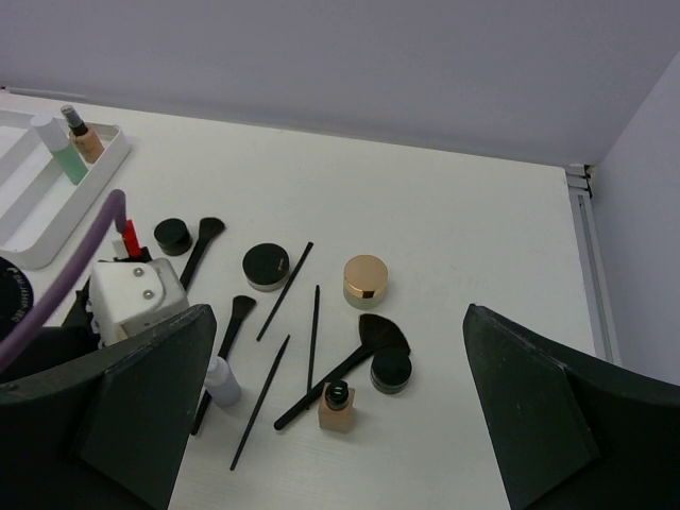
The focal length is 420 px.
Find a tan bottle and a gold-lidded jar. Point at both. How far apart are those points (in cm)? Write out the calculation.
Tan bottle: pixel (80, 133), depth ≈ 64.5 cm
Gold-lidded jar: pixel (366, 278), depth ≈ 51.6 cm
Gap in the image plane ≈ 48.7 cm
Depth gap = 64.5 − 51.6 = 12.9 cm
Total distance = √(gap in the image plane² + depth gap²) = √(48.7² + 12.9²) = 50.4 cm
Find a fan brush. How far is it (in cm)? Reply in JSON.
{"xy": [377, 338], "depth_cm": 51.3}
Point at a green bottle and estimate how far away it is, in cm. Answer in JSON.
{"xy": [58, 149], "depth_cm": 59.7}
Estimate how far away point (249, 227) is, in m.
0.616
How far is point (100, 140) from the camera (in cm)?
71.3
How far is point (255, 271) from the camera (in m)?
0.544
